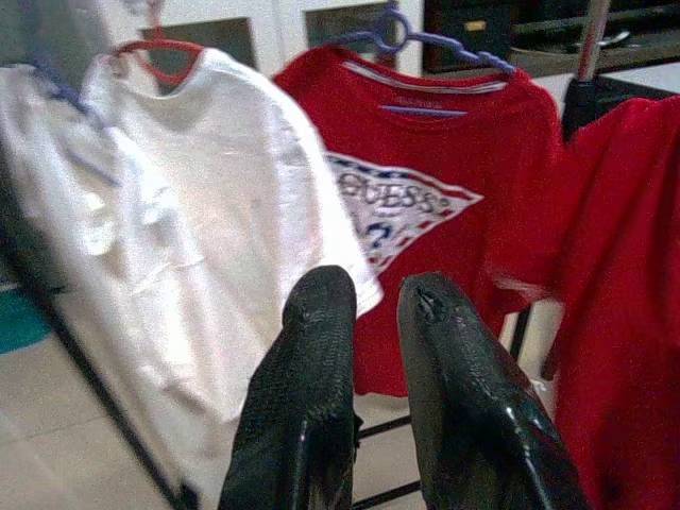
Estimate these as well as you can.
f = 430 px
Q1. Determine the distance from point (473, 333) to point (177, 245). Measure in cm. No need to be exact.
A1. roughly 37 centimetres

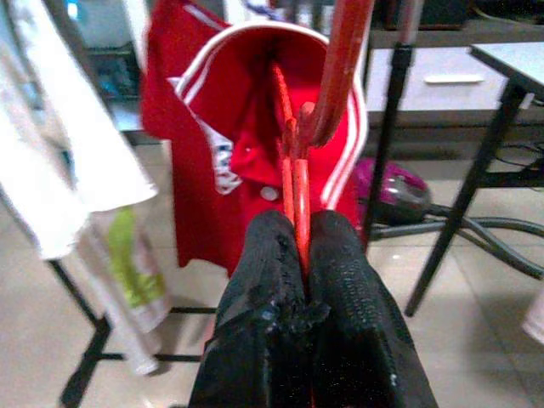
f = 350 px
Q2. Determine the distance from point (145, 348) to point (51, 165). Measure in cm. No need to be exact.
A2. roughly 50 centimetres

